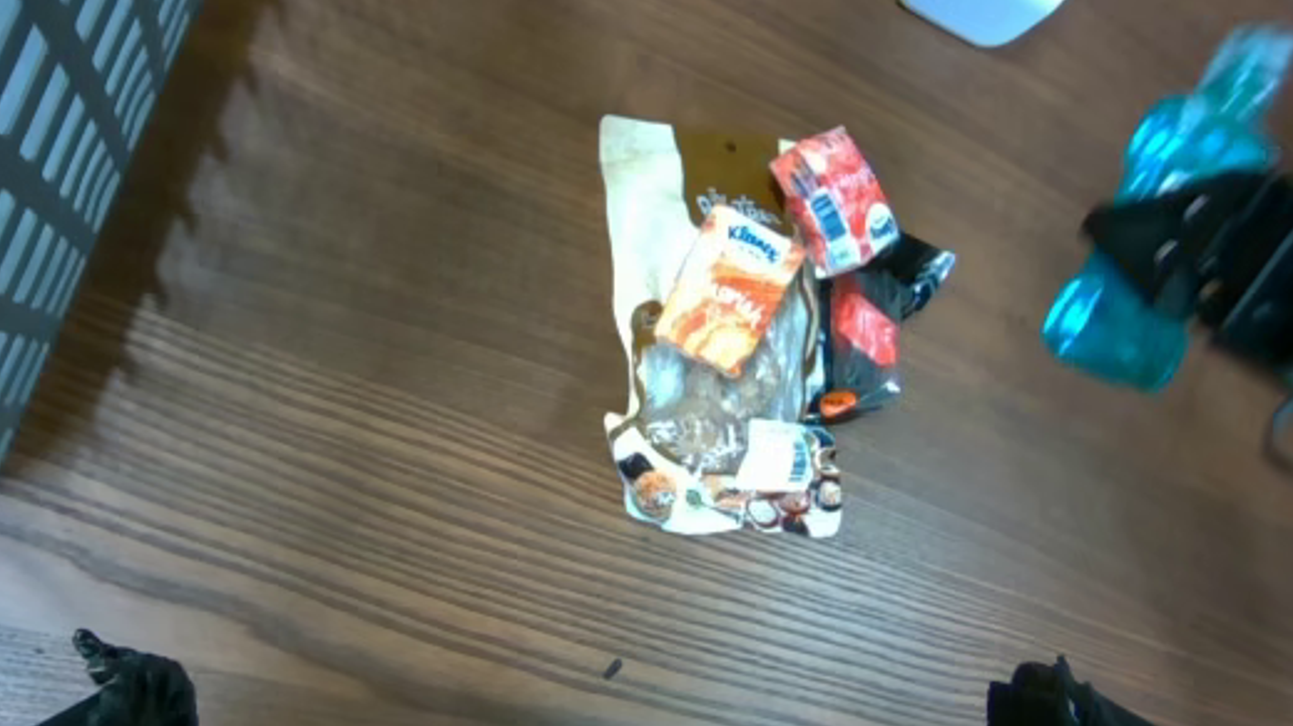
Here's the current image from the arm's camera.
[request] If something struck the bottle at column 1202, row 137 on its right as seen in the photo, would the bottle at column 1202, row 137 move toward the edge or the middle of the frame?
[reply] the middle
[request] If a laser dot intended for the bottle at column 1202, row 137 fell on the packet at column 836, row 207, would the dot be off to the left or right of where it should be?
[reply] left
